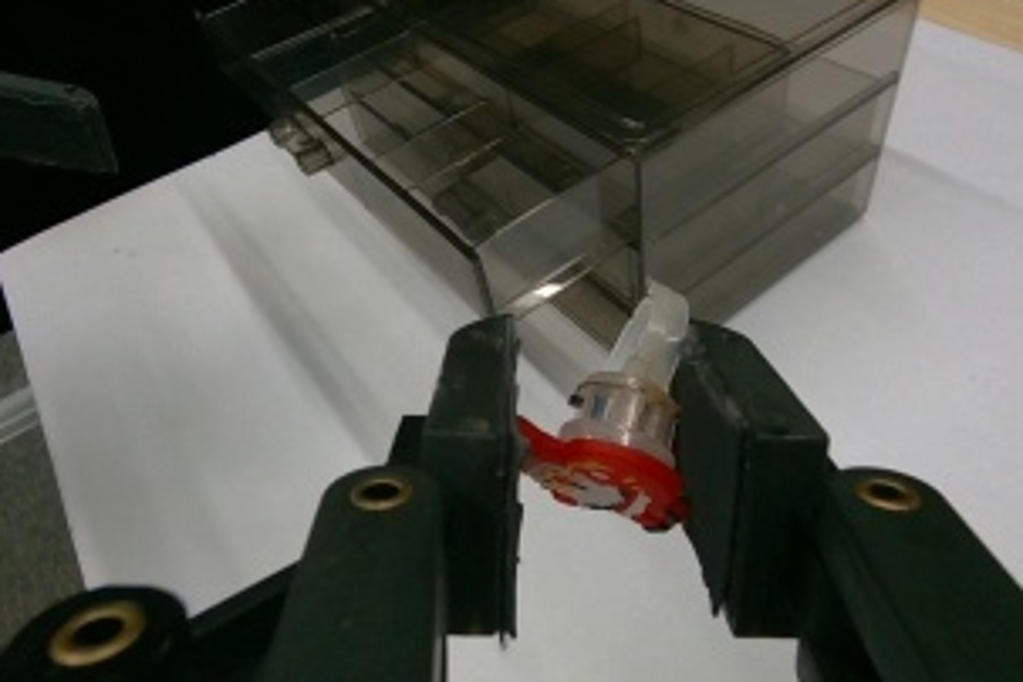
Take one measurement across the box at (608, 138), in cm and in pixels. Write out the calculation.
Actual size ≈ 22.9 cm
Endpoints: (278, 138), (879, 138)
Size in the image = 879 − 278 = 601 px
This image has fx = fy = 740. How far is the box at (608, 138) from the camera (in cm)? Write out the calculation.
Distance = focal length × actual size / size in the image = 740 × 22.9 / 601 = 28.2 cm
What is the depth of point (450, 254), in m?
0.207
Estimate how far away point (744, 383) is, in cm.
8.1
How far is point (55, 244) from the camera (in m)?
0.396
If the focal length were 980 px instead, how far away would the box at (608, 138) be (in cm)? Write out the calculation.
Distance = focal length × actual size / size in the image = 980 × 22.9 / 601 = 37.3 cm
